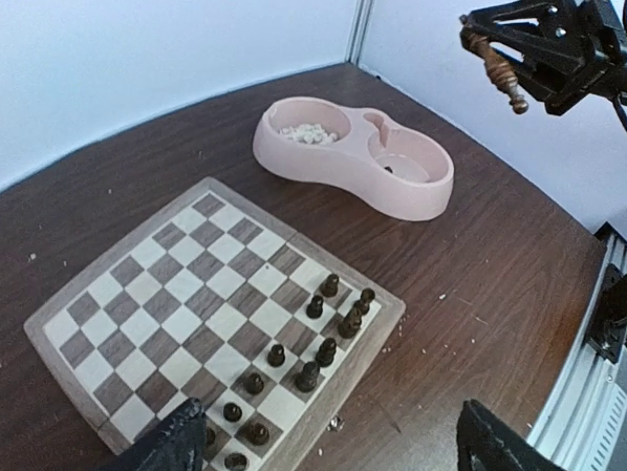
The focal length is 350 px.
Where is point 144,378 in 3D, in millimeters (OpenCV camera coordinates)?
(-148, 123, 267)

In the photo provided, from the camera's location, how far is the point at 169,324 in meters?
0.304

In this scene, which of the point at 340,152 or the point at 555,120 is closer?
the point at 340,152

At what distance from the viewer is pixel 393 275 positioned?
404mm

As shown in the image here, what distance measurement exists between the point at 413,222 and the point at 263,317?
0.246m

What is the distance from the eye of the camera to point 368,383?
1.041 feet

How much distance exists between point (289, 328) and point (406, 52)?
27.26 inches

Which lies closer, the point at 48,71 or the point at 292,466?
the point at 292,466

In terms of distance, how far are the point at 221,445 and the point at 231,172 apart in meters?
0.350

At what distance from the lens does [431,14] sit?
62.8cm

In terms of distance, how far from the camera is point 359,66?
83.5cm

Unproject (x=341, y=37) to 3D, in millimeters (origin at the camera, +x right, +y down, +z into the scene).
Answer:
(63, -476, 758)

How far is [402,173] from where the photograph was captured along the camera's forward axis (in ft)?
1.682

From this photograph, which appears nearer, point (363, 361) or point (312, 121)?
point (363, 361)

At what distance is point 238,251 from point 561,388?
41.2cm

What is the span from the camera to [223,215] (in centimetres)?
39.5

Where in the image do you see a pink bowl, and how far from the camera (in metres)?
[342, 172], 0.470 metres

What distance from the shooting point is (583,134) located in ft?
1.656
